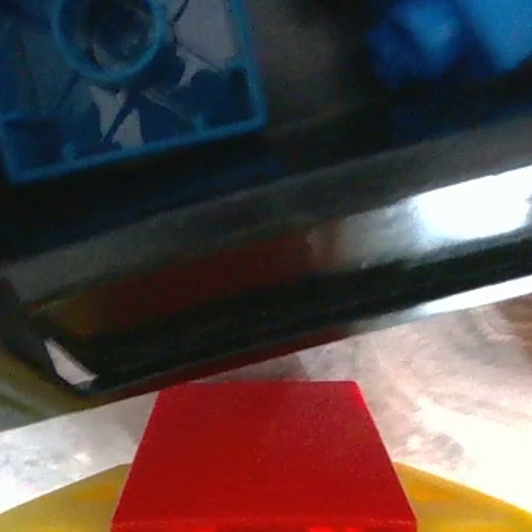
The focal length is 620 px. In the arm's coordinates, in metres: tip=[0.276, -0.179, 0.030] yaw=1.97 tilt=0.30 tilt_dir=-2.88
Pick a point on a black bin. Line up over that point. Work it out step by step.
Black bin: at (289, 229)
Going straight down, the gripper lands at: (258, 502)
Error right in the image ≈ 0.002 m
Error up in the image ≈ 0.044 m
Image right, in the arm's axes = (cos(yaw), sin(yaw)) = (cos(1.97), sin(1.97)) = (-0.389, 0.921)
Image up, in the arm's axes = (-sin(yaw), cos(yaw)) = (-0.921, -0.389)
Move = error right × image right + error up × image up = 0.002 × (-0.389, 0.921) + 0.044 × (-0.921, -0.389) = (-0.041, -0.015) m
Target = tip + move = (0.276, -0.179) + (-0.041, -0.015) = (0.235, -0.194) m
Length of the move = √((-0.041)² + (-0.015)²) = 0.044 m
Lined up to begin with (within 0.02 m)? 0.044 ≥ 0.02, so no
